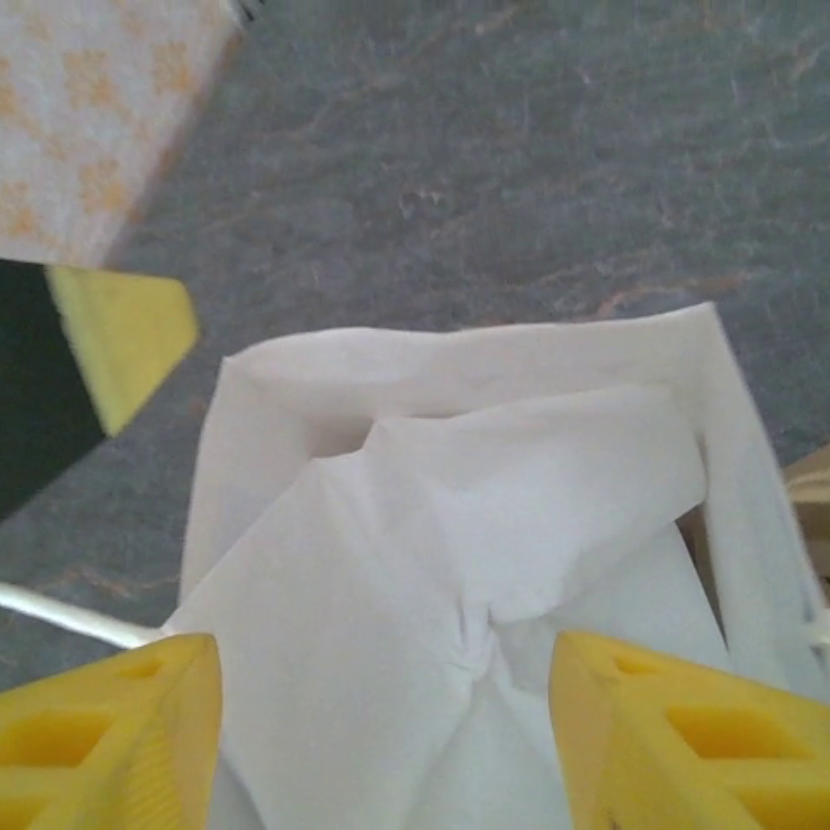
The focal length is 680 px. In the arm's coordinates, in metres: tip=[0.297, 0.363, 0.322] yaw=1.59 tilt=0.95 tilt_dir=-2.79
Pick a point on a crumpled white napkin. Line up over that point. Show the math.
Crumpled white napkin: at (479, 571)
Spot straight below the gripper: (625, 700)
Offset right in the picture ≈ -0.020 m
Offset up in the picture ≈ 0.035 m
Picture right, in the arm's axes = (cos(yaw), sin(yaw)) = (cos(1.59), sin(1.59)) = (-0.019, 1.000)
Picture up, in the arm's axes = (-sin(yaw), cos(yaw)) = (-1.000, -0.019)
Move = offset right × picture right + offset up × picture up = -0.020 × (-0.019, 1.000) + 0.035 × (-1.000, -0.019) = (-0.035, -0.021) m
Goal = tip + move = (0.297, 0.363) + (-0.035, -0.021) = (0.262, 0.342) m
Length of the move = √((-0.035)² + (-0.021)²) = 0.041 m
Lined up to begin with (within 0.02 m)? 0.041 ≥ 0.02, so no
